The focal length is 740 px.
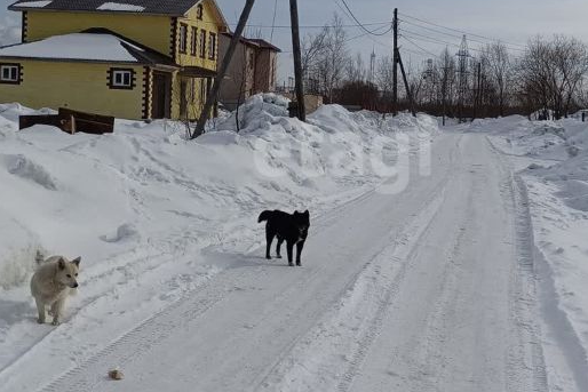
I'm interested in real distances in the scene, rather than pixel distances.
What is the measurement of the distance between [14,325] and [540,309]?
16.0 feet

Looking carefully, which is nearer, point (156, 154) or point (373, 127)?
point (156, 154)

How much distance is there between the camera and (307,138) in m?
21.5

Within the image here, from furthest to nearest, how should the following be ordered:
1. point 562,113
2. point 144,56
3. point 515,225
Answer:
point 562,113
point 144,56
point 515,225

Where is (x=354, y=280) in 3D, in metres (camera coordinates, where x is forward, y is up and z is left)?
(8.34, -0.94, -0.68)

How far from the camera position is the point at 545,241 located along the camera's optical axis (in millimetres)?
10742

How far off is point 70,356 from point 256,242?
15.5ft

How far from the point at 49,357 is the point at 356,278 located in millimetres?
3721

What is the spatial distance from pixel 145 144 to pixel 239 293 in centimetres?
782

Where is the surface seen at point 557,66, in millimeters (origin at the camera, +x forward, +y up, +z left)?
(65214, 11687, -23885)

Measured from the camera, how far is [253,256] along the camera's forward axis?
31.1ft

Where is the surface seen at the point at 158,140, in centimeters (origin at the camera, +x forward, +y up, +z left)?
(1596, 120, 287)

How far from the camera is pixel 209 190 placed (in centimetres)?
1349

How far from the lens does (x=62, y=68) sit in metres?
36.8

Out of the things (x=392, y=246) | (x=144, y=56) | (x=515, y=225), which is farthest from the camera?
(x=144, y=56)

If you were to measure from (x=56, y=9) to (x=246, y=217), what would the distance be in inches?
1285

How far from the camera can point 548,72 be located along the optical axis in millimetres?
61447

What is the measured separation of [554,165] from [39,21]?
98.3 feet

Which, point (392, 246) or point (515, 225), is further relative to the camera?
point (515, 225)

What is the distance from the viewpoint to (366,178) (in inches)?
748

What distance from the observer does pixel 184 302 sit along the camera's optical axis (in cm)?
728

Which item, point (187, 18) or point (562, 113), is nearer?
point (187, 18)

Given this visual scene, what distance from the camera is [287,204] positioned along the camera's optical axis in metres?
14.0
